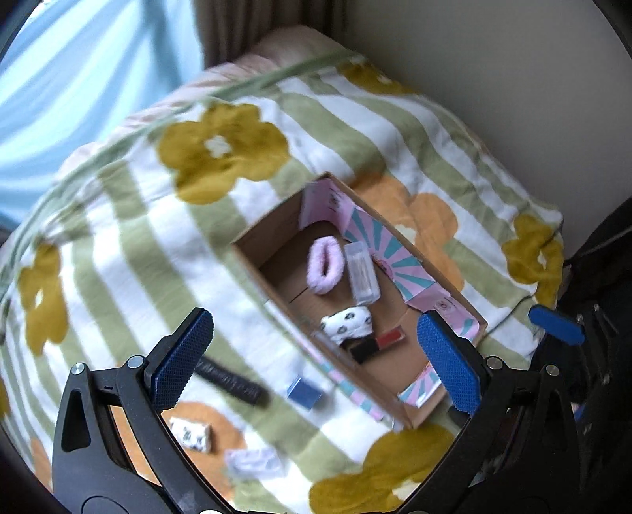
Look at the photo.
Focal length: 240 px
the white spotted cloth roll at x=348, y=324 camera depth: 14.0 in
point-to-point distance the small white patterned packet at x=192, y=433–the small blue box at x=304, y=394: 7.8 in
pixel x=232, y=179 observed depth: 15.6 in
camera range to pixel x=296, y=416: 12.5 in
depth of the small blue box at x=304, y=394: 12.1 in
